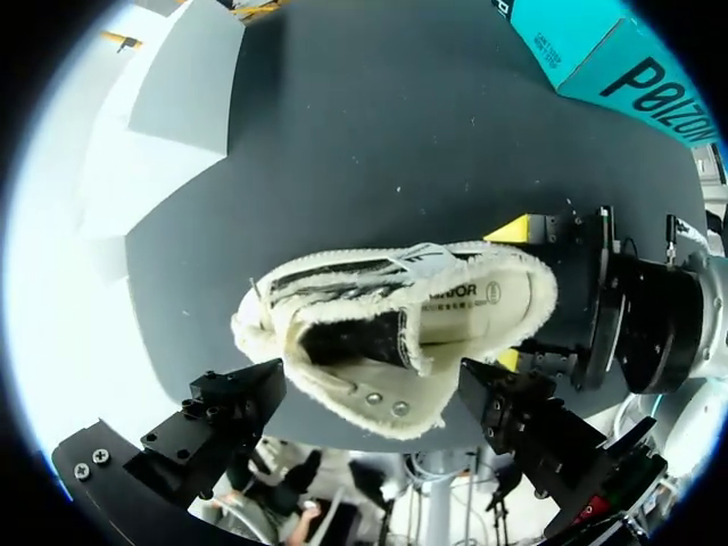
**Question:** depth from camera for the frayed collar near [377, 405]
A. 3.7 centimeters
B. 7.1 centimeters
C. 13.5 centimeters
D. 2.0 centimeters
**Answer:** C

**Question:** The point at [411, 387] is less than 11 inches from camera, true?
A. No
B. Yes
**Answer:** B

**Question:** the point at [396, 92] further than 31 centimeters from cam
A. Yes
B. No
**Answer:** B

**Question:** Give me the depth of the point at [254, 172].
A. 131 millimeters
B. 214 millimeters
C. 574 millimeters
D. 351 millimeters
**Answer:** B

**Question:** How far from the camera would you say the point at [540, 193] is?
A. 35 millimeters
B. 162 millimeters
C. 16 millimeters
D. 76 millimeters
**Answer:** B

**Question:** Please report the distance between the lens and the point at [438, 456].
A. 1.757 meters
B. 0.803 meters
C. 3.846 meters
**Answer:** B

